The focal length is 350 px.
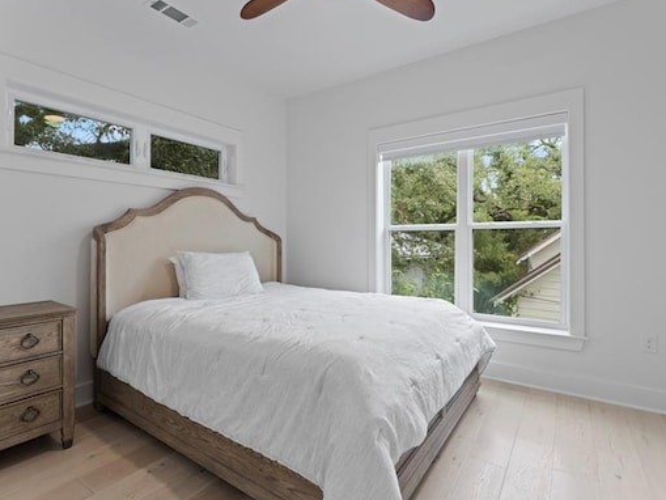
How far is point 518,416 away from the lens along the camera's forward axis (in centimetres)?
205

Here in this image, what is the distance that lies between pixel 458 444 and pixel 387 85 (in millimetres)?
2840

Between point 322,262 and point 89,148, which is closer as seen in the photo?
point 89,148

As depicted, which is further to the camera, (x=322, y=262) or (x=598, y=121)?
(x=322, y=262)

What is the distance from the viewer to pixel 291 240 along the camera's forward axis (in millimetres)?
3892

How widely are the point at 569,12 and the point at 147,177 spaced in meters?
3.23

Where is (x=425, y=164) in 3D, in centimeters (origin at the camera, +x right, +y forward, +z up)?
(84, 308, 77)

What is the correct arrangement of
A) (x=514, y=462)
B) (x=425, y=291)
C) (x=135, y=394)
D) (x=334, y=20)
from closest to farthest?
(x=514, y=462), (x=135, y=394), (x=334, y=20), (x=425, y=291)

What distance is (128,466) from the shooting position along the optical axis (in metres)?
1.80

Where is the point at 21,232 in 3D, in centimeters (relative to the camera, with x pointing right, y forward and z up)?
(-181, 224, 11)

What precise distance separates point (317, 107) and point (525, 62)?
6.46 ft

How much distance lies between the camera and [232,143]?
11.1ft

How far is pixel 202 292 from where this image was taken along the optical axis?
259cm

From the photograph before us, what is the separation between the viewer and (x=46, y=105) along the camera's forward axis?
7.92 feet

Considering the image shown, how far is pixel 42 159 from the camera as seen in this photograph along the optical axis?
2301 mm

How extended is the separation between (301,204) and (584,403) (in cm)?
294

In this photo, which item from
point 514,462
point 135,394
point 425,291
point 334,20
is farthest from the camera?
point 425,291

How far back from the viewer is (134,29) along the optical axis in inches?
102

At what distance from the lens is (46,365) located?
193 cm

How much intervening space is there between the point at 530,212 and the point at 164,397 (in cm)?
265

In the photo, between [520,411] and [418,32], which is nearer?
[520,411]

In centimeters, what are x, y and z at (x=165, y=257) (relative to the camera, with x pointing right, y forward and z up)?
(-124, 277, -5)

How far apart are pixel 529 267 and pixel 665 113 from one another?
1265 millimetres
